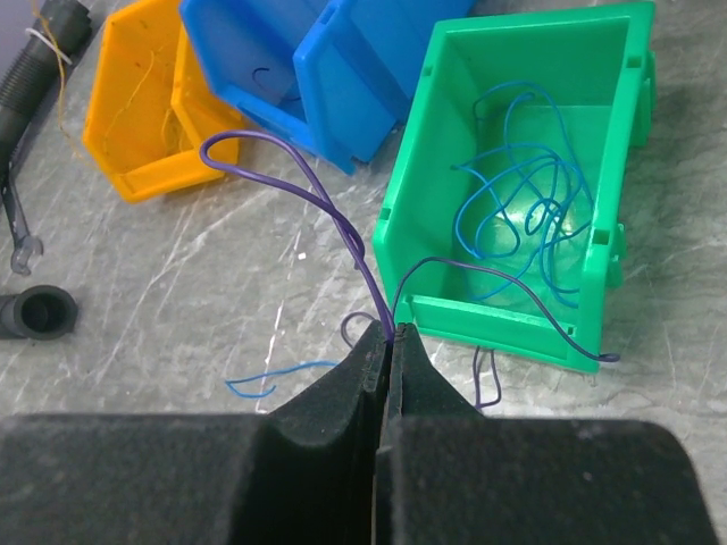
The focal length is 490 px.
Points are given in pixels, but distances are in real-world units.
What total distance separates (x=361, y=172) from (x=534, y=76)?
0.149 metres

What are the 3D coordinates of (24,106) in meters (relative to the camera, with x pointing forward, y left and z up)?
(0.663, 0.427, 0.211)

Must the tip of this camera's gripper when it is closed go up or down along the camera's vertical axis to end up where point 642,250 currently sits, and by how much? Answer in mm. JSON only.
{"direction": "up", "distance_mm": 31}

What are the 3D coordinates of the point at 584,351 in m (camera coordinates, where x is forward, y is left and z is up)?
(0.231, -0.108, -0.039)

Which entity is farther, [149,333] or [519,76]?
[149,333]

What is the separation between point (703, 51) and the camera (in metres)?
0.279

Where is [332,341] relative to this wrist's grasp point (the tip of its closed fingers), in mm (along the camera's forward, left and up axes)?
(212, 31, -32)

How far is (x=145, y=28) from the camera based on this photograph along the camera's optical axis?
499mm

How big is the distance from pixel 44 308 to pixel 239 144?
0.252m

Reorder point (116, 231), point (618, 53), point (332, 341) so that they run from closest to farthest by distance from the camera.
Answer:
point (618, 53) < point (332, 341) < point (116, 231)

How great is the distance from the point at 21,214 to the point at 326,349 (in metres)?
0.498

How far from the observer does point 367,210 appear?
0.377 m

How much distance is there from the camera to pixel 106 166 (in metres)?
0.467

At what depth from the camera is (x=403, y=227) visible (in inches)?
10.87

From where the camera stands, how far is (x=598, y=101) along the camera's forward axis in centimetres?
29.8

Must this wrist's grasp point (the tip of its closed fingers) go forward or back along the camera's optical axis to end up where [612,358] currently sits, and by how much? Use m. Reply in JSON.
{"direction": "forward", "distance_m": 0.110}

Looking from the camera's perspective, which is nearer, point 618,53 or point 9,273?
point 618,53

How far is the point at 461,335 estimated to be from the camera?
27.6cm

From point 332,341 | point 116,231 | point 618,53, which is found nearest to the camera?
point 618,53

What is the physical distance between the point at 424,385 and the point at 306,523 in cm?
4.6

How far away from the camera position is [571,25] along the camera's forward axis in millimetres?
244

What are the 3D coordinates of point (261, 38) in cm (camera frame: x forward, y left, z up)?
(41.4, 8.3, 19.3)

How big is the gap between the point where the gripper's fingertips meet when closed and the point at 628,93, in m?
0.168

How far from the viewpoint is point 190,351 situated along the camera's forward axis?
43.2 centimetres

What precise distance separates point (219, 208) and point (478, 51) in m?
0.276

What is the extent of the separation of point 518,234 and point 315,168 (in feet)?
0.614

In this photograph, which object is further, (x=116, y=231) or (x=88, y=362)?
(x=116, y=231)
